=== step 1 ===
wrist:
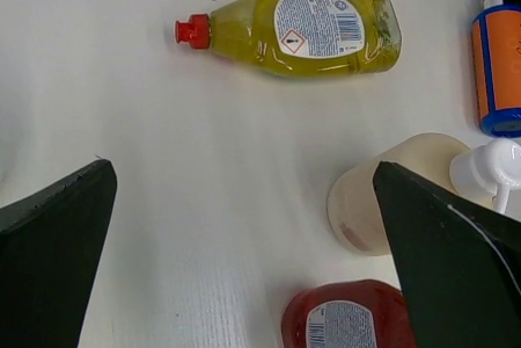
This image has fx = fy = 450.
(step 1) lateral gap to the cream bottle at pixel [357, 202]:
8.0cm to the right
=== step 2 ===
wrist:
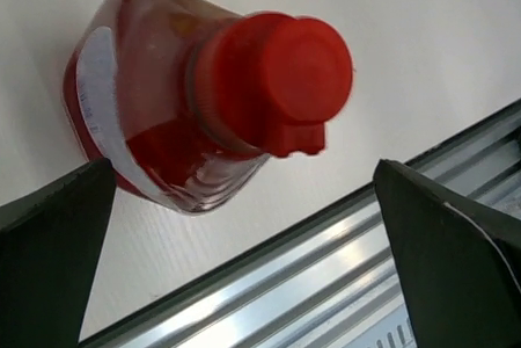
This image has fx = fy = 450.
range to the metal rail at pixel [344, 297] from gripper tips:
22.8cm
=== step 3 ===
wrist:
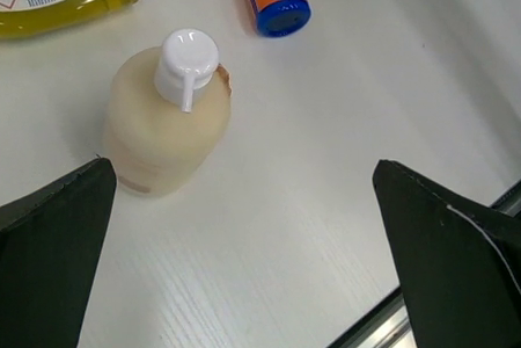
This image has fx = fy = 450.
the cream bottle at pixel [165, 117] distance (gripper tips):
12.3cm
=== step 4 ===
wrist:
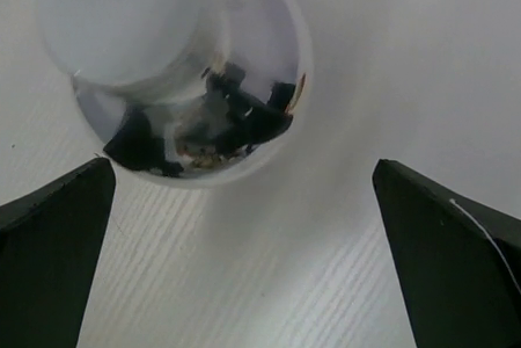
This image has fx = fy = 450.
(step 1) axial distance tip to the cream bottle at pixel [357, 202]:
8.9cm
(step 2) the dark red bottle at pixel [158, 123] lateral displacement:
2.4cm to the left
